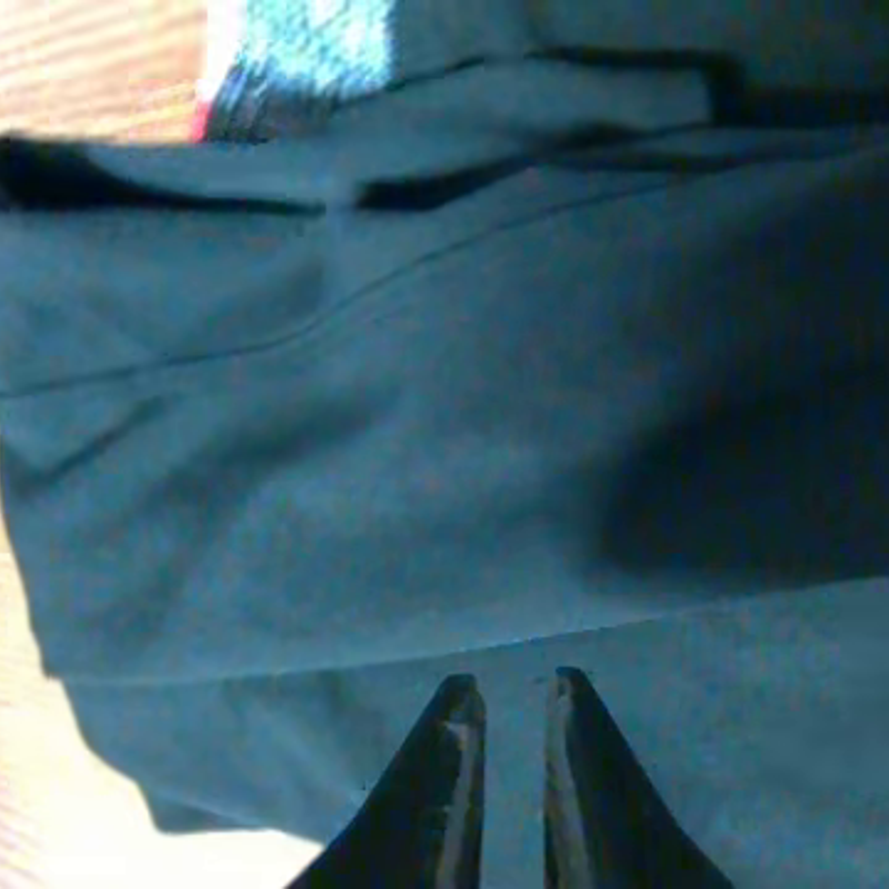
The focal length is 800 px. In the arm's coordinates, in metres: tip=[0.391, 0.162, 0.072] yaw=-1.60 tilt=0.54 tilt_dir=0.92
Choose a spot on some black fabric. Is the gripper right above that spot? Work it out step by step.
Black fabric: pixel (724, 371)
Going straight down, the gripper lands at: (609, 642)
Gap right in the picture ≈ 0.015 m
Gap up in the picture ≈ 0.042 m
Picture right, in the arm's axes = (cos(yaw), sin(yaw)) = (cos(-1.60), sin(-1.60)) = (-0.029, -1.000)
Picture up, in the arm's axes = (-sin(yaw), cos(yaw)) = (1.000, -0.029)
Move = gap right × picture right + gap up × picture up = 0.015 × (-0.029, -1.000) + 0.042 × (1.000, -0.029) = (0.042, -0.016) m
New position = tip + move = (0.391, 0.162) + (0.042, -0.016) = (0.433, 0.146) m
Distance to move = √(0.042² + (-0.016)²) = 0.045 m
Lined up (within 0.02 m)? 0.045 ≥ 0.02, so no
